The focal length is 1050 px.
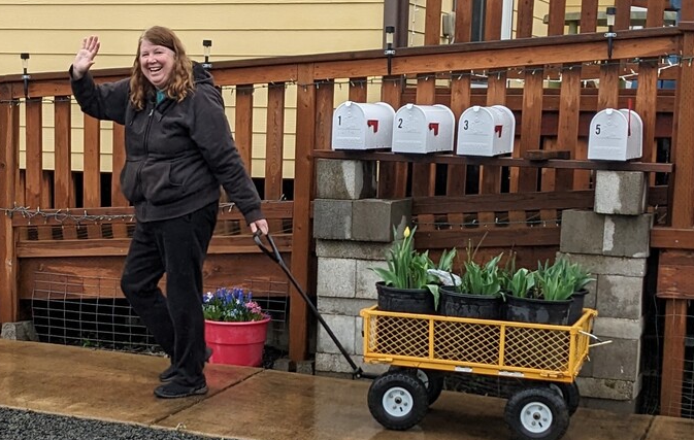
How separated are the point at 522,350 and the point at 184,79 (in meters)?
1.97

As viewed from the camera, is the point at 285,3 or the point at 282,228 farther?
the point at 285,3

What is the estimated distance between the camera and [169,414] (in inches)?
190

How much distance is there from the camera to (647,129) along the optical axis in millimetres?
5089

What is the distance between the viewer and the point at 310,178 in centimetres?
578

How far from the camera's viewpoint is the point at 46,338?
677cm

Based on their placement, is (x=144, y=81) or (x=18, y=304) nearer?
(x=144, y=81)

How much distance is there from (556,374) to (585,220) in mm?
1025

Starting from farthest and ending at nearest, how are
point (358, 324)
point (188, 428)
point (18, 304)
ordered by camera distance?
point (18, 304)
point (358, 324)
point (188, 428)

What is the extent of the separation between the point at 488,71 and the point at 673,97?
3.79ft

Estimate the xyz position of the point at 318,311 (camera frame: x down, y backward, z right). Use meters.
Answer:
(0.47, -5.38, -0.15)

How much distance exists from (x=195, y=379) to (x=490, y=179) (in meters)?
1.86

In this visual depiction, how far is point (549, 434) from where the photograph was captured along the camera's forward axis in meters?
4.35

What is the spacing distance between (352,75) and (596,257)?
1647 millimetres

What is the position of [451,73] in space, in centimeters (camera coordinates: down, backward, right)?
(-78, -553, 55)

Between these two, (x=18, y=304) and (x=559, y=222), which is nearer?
(x=559, y=222)

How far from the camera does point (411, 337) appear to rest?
4.54m

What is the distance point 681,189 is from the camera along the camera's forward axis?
4984mm

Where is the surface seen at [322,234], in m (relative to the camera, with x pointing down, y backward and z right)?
(0.08, -5.54, -0.13)

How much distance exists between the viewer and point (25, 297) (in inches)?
263

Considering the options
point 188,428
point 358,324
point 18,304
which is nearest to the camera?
point 188,428

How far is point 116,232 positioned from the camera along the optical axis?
6515 mm

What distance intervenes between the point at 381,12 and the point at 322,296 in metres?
2.47
